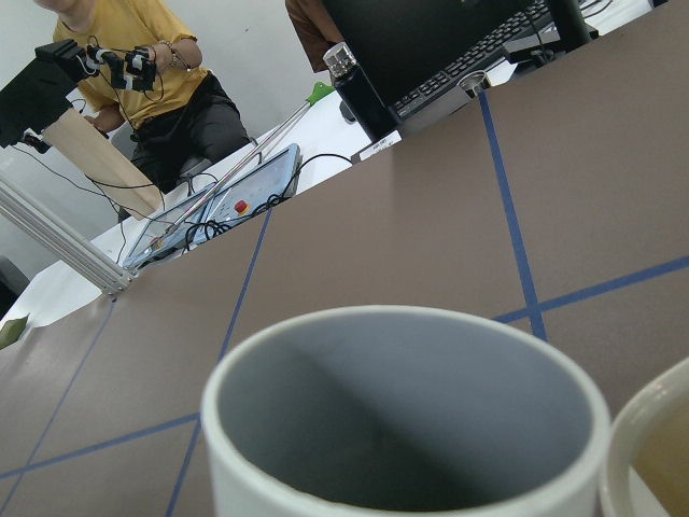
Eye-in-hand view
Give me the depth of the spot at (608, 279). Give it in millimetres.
401 mm

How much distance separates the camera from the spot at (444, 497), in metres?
0.159 m

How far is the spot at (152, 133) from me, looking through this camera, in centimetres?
195.5 cm

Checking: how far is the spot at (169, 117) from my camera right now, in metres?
1.928 m

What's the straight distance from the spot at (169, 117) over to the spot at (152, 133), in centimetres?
9.7 cm

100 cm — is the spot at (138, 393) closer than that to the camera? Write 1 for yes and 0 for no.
1

